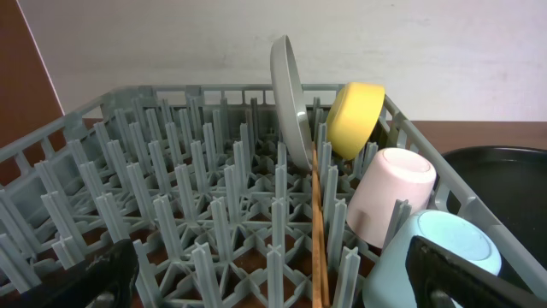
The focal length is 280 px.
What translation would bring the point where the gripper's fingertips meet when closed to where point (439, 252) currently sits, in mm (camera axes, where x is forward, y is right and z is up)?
(-17, 48, 6)

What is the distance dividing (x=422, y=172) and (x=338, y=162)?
0.180m

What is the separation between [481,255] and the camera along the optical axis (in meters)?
0.168

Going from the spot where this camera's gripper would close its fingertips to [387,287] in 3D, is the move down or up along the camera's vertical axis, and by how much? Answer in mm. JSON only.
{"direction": "down", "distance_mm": 61}

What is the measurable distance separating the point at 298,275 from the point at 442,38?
52.2 cm

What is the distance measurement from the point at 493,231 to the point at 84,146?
20.07 inches

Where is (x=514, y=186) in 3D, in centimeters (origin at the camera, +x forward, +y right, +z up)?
(38.8, 34.1, -4.5)

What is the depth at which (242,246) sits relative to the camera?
11.48 inches

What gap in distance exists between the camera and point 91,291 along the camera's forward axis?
73 millimetres

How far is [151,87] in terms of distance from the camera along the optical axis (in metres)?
0.532

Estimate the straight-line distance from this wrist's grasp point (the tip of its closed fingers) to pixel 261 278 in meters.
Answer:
0.186

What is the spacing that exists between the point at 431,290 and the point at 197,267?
6.27 inches

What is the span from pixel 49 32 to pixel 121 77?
160mm

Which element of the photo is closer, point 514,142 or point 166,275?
point 166,275

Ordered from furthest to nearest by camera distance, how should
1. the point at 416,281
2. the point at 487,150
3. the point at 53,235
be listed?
the point at 487,150 → the point at 53,235 → the point at 416,281

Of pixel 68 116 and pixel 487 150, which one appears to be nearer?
pixel 68 116

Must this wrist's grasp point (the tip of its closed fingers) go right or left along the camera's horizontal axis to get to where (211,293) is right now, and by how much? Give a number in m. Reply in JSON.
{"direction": "left", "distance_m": 0.048}

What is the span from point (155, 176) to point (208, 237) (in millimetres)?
155

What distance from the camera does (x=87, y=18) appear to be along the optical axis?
55.3 cm

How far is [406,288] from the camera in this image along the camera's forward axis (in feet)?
0.592

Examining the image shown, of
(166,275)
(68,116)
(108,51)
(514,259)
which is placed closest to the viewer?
(514,259)

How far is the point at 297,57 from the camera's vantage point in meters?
0.563

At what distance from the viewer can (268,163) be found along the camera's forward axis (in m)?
0.432

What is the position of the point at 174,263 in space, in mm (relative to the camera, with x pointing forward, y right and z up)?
(275, -99, -108)

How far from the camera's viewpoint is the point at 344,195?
359 mm

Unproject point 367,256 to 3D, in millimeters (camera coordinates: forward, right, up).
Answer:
(285, 96, -105)

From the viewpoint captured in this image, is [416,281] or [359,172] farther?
[359,172]
